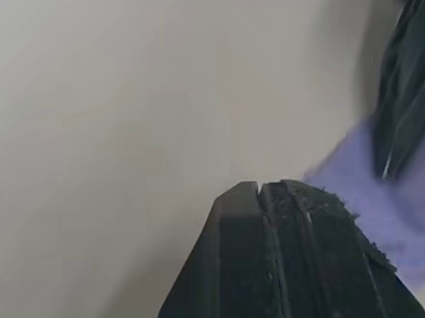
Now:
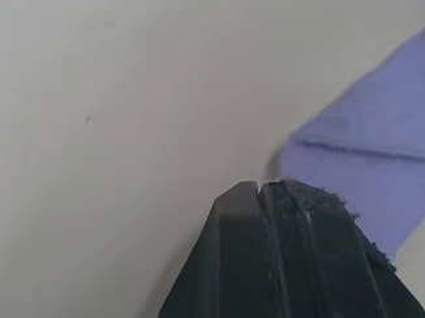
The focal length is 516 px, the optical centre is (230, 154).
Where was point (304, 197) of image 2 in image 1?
on the gripper
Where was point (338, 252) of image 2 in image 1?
on the gripper
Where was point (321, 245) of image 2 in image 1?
on the gripper
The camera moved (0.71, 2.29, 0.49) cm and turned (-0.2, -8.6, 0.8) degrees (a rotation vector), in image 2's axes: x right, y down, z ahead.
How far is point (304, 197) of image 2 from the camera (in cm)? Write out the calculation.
Match in image 1: it moves with the camera, so can't triangulate
Depth ≈ 7.8 cm
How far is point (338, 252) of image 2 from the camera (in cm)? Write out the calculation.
Match in image 1: it moves with the camera, so can't triangulate
Depth ≈ 6.6 cm
